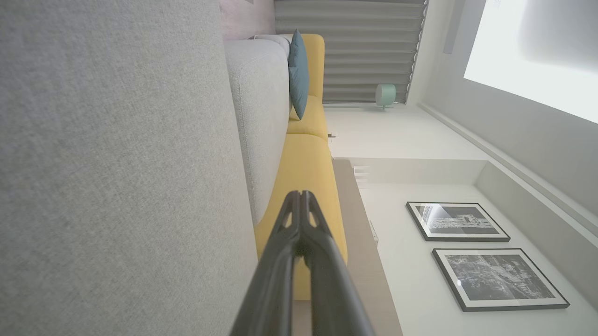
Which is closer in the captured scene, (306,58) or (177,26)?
(177,26)

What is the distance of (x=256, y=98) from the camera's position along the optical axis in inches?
25.09

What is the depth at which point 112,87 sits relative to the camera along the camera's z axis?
0.143 m

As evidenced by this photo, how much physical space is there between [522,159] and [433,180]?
2.482ft

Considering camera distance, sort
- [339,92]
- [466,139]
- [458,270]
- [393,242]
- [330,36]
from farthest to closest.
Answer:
[339,92] → [330,36] → [466,139] → [393,242] → [458,270]

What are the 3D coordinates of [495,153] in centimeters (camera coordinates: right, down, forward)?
(186.0, -22.9, 209.4)

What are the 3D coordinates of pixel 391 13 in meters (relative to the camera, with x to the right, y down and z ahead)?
(1.285, -2.301, 3.101)

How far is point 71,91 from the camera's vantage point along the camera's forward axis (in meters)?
0.118

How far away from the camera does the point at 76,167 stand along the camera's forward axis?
0.403ft

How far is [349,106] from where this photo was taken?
3.566 meters

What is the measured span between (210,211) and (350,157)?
1.903 meters

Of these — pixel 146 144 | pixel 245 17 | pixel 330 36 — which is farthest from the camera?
pixel 330 36

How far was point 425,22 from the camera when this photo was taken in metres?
3.110

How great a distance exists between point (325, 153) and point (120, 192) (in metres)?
1.434

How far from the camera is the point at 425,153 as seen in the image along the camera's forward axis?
2.156m

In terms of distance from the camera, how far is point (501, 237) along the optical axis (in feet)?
5.158

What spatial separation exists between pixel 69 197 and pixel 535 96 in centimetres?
280.7

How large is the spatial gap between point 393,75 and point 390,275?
3229 mm

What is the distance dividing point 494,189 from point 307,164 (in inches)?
69.14

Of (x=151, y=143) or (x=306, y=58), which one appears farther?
(x=306, y=58)

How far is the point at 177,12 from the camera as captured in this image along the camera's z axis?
0.704 feet

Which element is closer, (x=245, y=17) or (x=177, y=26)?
(x=177, y=26)

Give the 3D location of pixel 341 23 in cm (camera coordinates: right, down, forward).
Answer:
(60.1, -220.3, 319.7)
